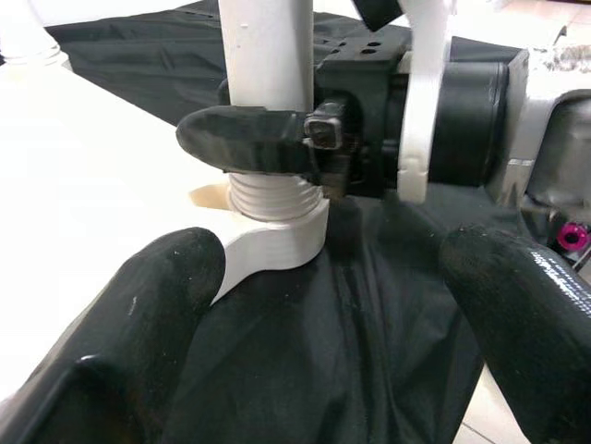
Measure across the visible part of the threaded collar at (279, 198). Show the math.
True size: about 5.2 cm
Edge pixels: (227, 196), (324, 200)
Size in pixels = sqrt((324 - 227)^2 + (200 - 196)^2) = 97 px
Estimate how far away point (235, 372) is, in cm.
16.6
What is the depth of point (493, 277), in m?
0.076
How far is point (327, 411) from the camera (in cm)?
15.4
